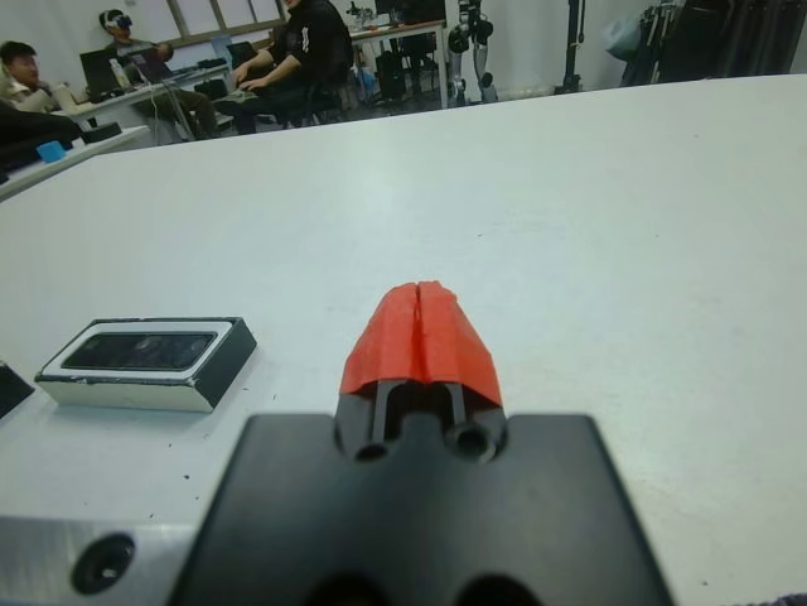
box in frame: True
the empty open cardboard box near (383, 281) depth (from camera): No empty open cardboard box in view
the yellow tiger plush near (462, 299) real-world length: Not in frame
